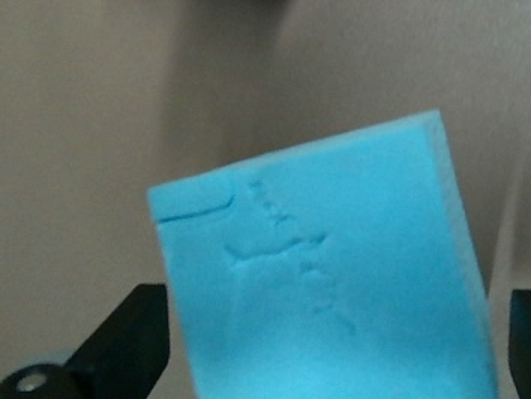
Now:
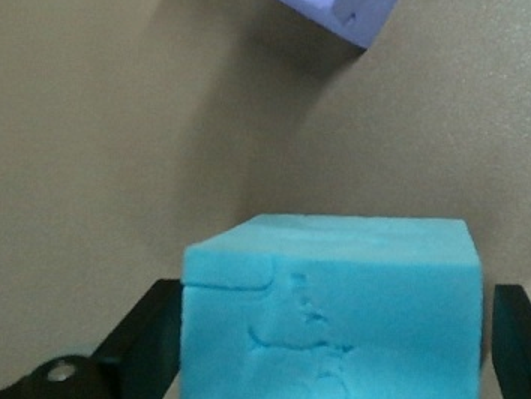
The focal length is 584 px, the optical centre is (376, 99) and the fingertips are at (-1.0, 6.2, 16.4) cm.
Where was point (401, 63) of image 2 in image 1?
out of view
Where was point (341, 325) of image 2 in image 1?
[309, 218]
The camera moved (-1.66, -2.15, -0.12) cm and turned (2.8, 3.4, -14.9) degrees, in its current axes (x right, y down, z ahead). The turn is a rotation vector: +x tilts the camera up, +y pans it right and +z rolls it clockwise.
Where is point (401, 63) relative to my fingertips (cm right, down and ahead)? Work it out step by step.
Match in image 1: out of view, so can't triangulate
Depth ≈ 17.7 cm
Right of the camera = (x - centre x) · depth / focal length = (401 - 376) · 17.7 / 584 = 0.8 cm
Down from the camera = (y - centre y) · depth / focal length = (63 - 99) · 17.7 / 584 = -1.1 cm
Offset = (right, down, depth) - fingertips = (0.8, -1.1, 17.7) - (-1.0, 6.2, 16.4) = (1.8, -7.3, 1.3) cm
Between the fingers? no
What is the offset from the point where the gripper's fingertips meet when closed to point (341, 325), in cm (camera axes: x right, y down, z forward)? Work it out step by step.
Match in image 1: (309, 218)
Lens distortion: small
With the camera's turn undone = (309, 218) rotated by (-2.8, -3.4, 14.9) degrees = (240, 223)
Parallax in y = 223 - 325 = -102 px
Pixels from centre = 223 - 99 = 124 px
Depth = (focal length · move down - pixels from centre · move ahead) / parallax = (584 · (-2.15) - 124 · (-0.12)) / (-102) = (-1255.6 - (-14.88)) / (-102) = -1240.72 / (-102) = 12.2 cm
Right of the camera = (x - centre x) · depth / focal length = (341 - 376) · 12.2 / 584 = -0.7 cm
Down from the camera = (y - centre y) · depth / focal length = (325 - 99) · 12.2 / 584 = 4.7 cm
Offset = (right, down, depth) - fingertips = (-0.7, 4.7, 12.2) - (-1.0, 6.2, 16.4) = (0.3, -1.5, -4.2) cm
Between the fingers? maybe
